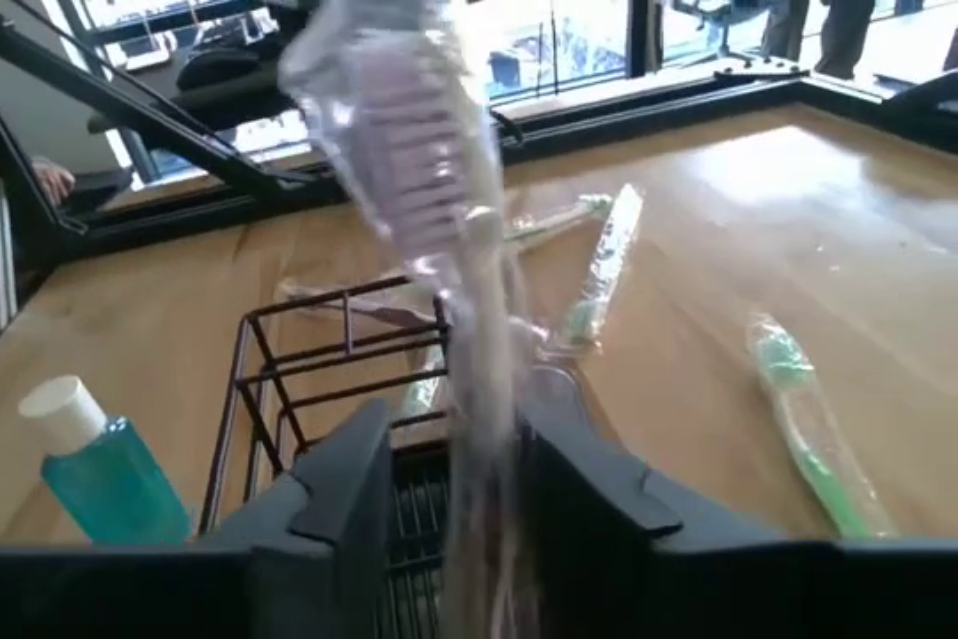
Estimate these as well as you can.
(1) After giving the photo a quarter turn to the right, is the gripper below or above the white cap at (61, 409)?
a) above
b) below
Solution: b)
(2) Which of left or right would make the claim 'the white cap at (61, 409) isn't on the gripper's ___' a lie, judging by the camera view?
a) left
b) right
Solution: a)
